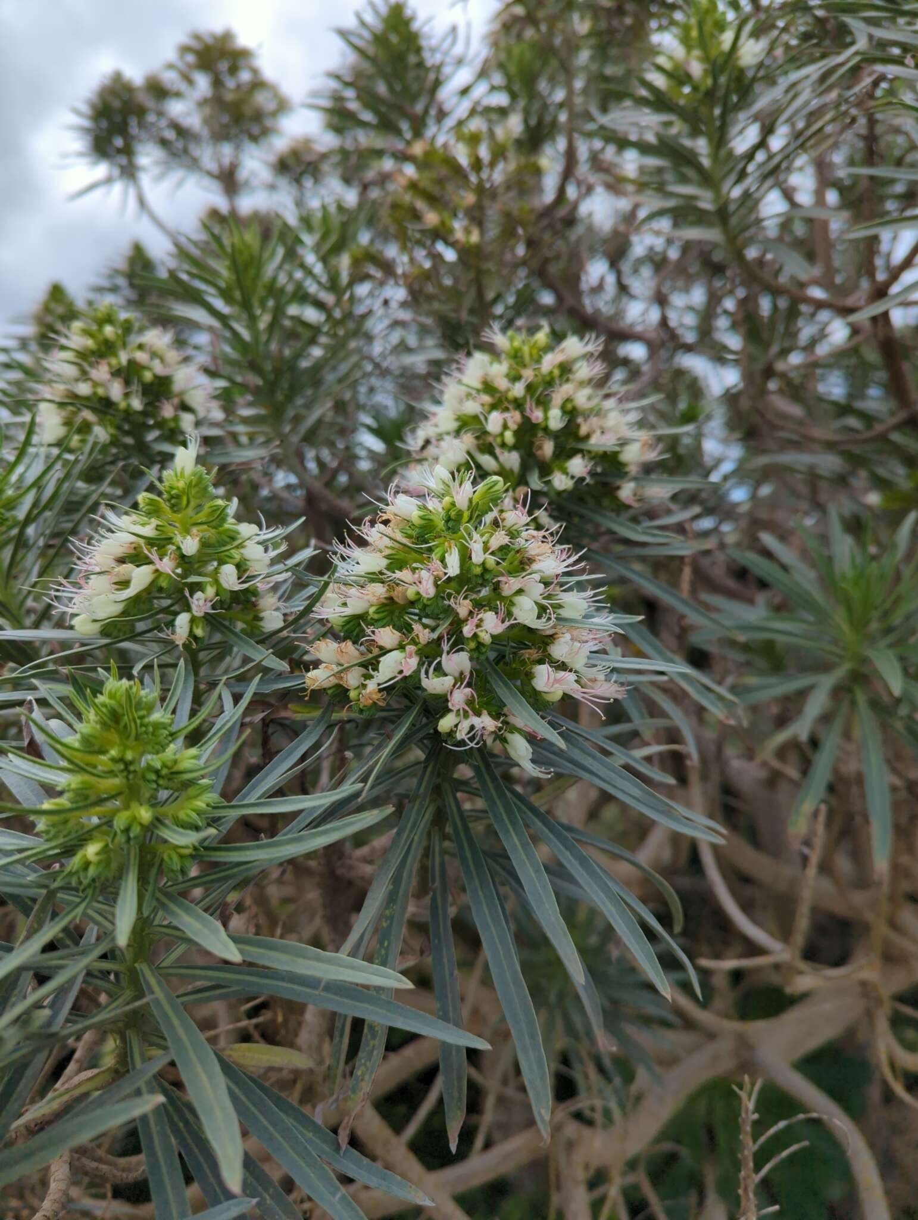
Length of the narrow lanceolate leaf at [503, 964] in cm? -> Estimated 9.0 centimeters.
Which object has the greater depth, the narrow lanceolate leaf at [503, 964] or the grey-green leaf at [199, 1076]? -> I'd go with the narrow lanceolate leaf.
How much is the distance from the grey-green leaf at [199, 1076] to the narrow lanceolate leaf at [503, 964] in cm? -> About 7.6 centimeters apart.
